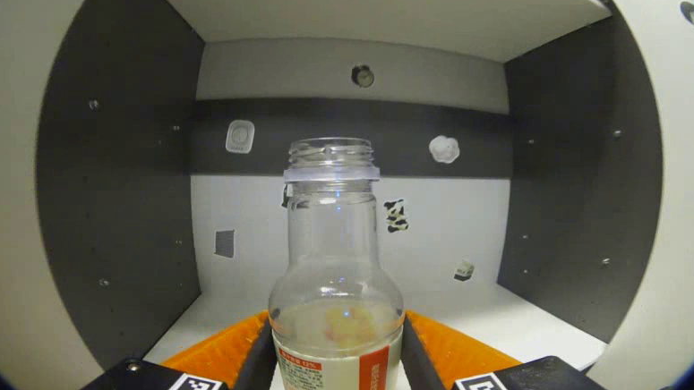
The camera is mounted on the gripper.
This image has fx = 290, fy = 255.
between the point at (356,267) and the point at (175,224) which is further from camera
The point at (175,224) is more distant.
how far is the point at (99,241) from the point at (175,224) in real life
(in inches)
Approximately 6.1 in.
Find the depth of the point at (448,303). (in inches)
15.2 in.
